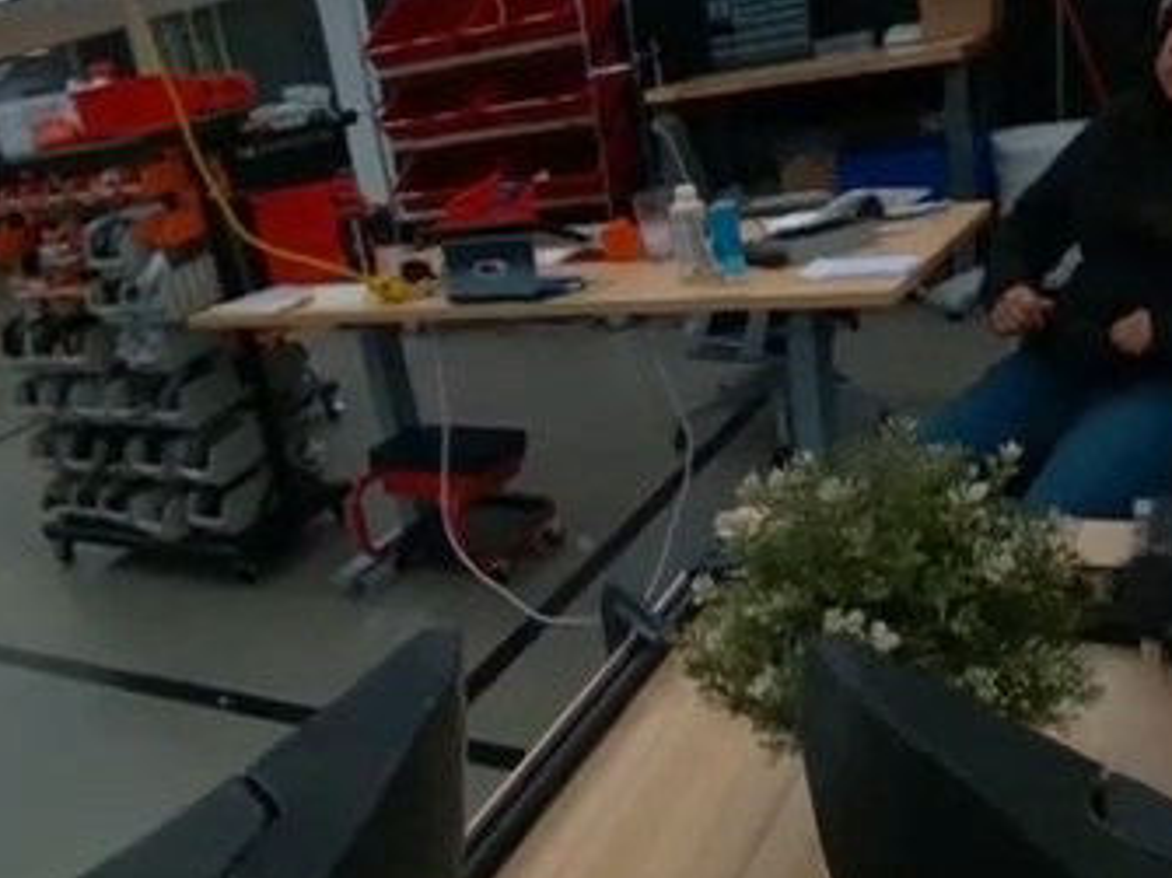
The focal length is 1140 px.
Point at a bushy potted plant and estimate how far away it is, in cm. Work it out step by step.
Pixel: (886, 550)
Opposite edges: (702, 601), (1078, 565)
Size in pixels = √((1078 - 702)² + (601 - 565)²) = 378 px
Real size ≈ 17.8 cm
Depth = focal length × real size / size in pixels = 1140 × 17.8 / 378 = 53.7 cm
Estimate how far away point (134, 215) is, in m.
3.214
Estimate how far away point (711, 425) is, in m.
3.915
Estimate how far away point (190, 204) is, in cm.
321.2
